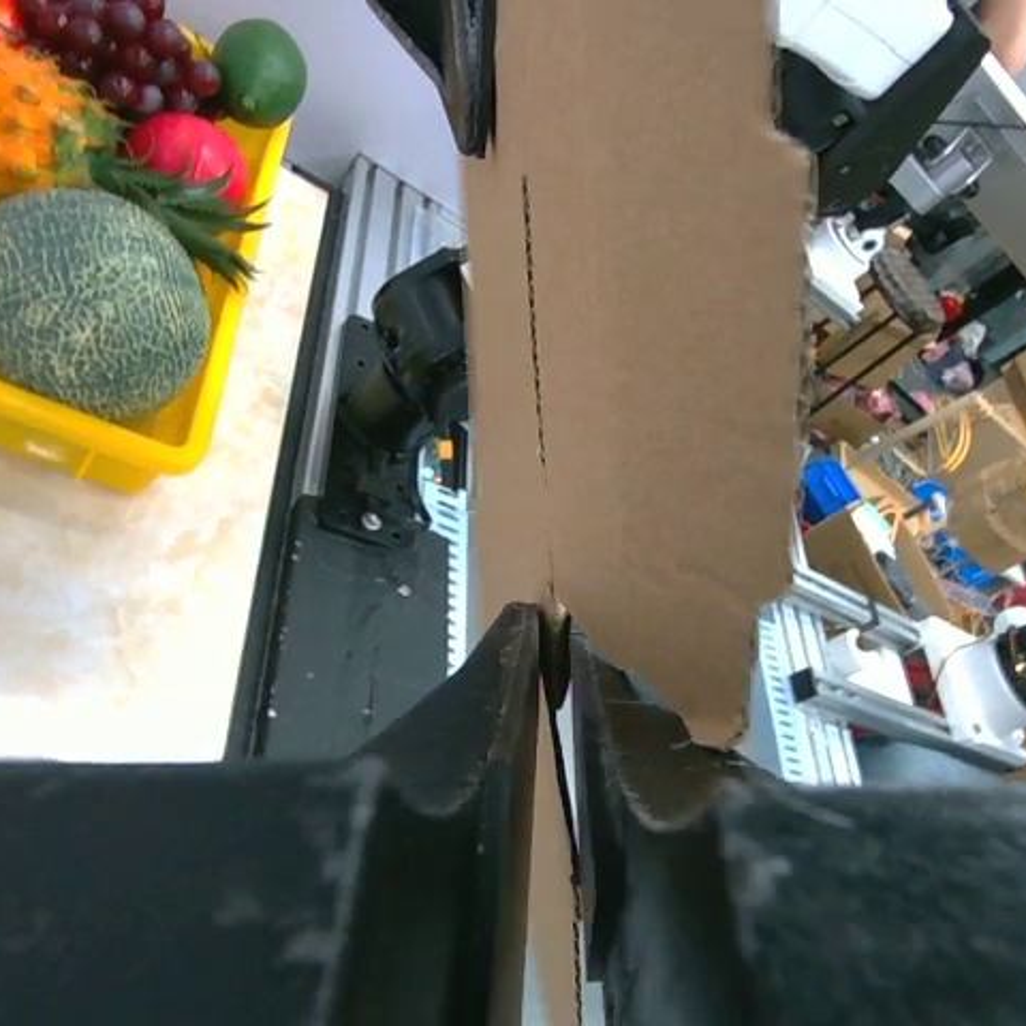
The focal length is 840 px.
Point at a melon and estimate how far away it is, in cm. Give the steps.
Position in the image: (82, 308)
Edge pixels: (44, 396), (120, 200)
Span in the image = sqrt((120 - 44)**2 + (396 - 200)**2) = 210 px
Physical span ~ 10.1 cm
Distance from the camera = focal length * physical span / span in the image = 840 * 10.1 / 210 = 40.4 cm
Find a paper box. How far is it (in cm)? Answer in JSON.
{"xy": [638, 193], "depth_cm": 9.7}
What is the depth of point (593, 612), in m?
0.12
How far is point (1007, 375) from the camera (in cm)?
416.1
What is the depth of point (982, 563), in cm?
288.3
